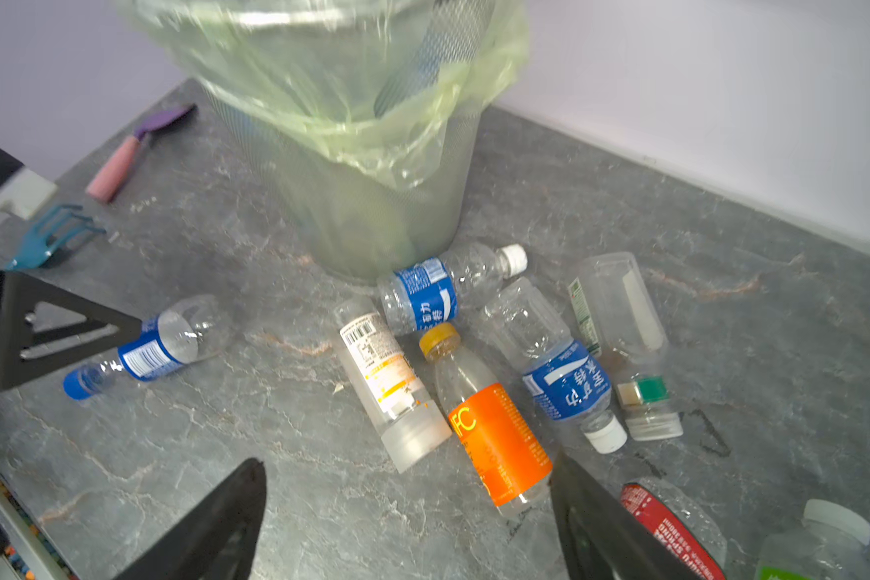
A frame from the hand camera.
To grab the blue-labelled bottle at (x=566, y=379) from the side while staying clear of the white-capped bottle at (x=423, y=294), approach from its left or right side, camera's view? Right.
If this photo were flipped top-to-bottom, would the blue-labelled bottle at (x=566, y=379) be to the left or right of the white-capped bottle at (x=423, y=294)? Right.
